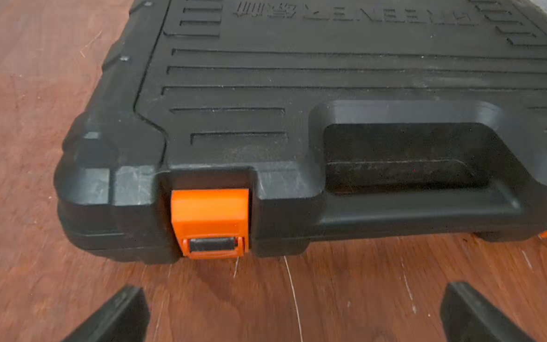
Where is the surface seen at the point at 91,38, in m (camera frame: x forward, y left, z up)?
(0.331, 0.190, 0.132)

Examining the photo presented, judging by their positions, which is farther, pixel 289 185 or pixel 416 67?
pixel 416 67

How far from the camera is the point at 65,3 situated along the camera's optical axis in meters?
0.369

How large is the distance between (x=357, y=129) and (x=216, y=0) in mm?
152

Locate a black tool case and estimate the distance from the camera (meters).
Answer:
[349, 67], 0.190 meters

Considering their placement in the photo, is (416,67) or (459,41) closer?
(416,67)

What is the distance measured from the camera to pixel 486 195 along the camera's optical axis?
0.579 feet

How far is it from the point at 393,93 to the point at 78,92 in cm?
26.3

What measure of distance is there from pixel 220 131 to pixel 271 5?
0.132m

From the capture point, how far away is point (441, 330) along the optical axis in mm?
182

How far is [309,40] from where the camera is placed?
8.20 inches

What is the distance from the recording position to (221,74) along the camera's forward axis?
0.184 meters

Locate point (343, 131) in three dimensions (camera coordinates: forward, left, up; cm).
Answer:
(17.6, -4.1, 2.2)

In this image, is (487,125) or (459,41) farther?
(459,41)

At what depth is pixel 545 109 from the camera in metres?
0.178

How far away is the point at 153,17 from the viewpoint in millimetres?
217

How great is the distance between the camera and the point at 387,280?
0.648 ft

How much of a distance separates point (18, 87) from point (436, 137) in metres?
0.341
